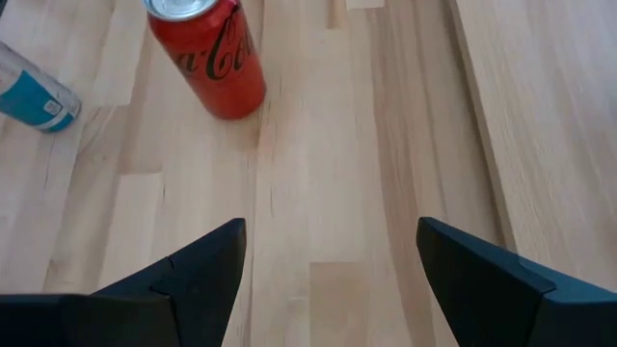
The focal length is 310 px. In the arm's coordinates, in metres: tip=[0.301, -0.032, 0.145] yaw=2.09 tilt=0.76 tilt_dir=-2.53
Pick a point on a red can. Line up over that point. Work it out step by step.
Red can: pixel (208, 53)
Spot straight below the gripper: (335, 272)
Gap right in the image ≈ -0.083 m
Gap up in the image ≈ 0.136 m
Image right, in the arm's axes = (cos(yaw), sin(yaw)) = (cos(2.09), sin(2.09)) = (-0.496, 0.868)
Image up, in the arm's axes = (-sin(yaw), cos(yaw)) = (-0.868, -0.496)
Move = gap right * image right + gap up * image up = -0.083 * (-0.496, 0.868) + 0.136 * (-0.868, -0.496) = (-0.077, -0.140) m
Target = tip + move = (0.301, -0.032) + (-0.077, -0.140) = (0.224, -0.172) m
Length of the move = sqrt((-0.077)^2 + (-0.140)^2) = 0.160 m
Lined up before moving (within 0.02 m)? 0.160 >= 0.02, so no
